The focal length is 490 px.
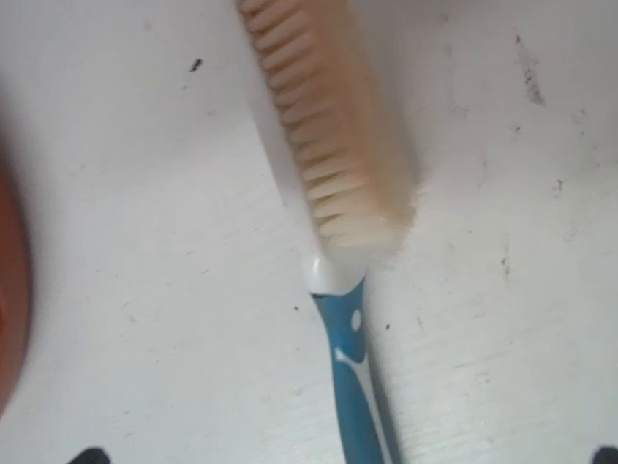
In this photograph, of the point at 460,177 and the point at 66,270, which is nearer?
the point at 460,177

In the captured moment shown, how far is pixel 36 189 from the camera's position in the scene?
0.203 metres

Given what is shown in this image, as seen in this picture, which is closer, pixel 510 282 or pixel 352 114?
pixel 352 114

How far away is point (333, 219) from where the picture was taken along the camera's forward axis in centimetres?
14.1

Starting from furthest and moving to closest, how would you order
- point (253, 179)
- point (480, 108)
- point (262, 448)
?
point (262, 448) > point (253, 179) > point (480, 108)

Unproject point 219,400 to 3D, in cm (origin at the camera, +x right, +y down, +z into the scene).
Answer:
(-3.4, 6.1, 20.1)

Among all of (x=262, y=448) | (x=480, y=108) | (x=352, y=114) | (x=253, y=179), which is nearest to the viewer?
(x=352, y=114)

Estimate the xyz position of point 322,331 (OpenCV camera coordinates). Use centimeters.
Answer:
(0.6, 3.3, 18.4)

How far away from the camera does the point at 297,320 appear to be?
18.6 cm

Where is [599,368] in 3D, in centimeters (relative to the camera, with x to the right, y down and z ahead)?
(9.7, 4.2, 15.9)

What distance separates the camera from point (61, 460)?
22.9cm

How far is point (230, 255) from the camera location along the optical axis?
7.35 inches

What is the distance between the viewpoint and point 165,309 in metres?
0.199

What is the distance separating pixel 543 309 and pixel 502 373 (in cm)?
2.5

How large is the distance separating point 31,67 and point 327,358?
0.152m

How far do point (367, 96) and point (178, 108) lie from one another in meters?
0.077

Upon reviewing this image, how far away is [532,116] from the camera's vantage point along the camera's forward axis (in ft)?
0.487

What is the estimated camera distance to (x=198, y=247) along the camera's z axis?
0.622 ft

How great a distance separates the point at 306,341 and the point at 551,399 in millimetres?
87

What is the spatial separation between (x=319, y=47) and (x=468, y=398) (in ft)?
0.401

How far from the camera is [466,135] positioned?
15.5 centimetres

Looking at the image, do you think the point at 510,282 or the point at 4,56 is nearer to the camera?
the point at 510,282

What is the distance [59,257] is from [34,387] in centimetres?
5.7
